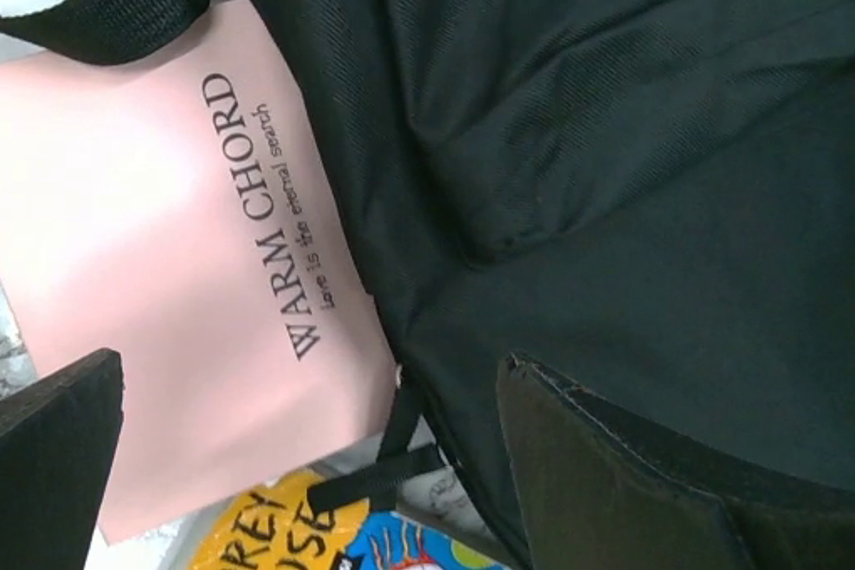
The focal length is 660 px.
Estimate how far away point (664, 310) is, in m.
0.23
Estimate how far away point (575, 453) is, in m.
0.10
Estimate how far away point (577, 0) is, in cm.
20.1
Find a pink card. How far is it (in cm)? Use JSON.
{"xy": [150, 243], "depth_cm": 21.0}
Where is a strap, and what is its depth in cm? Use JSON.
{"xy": [118, 17], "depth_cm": 19.0}
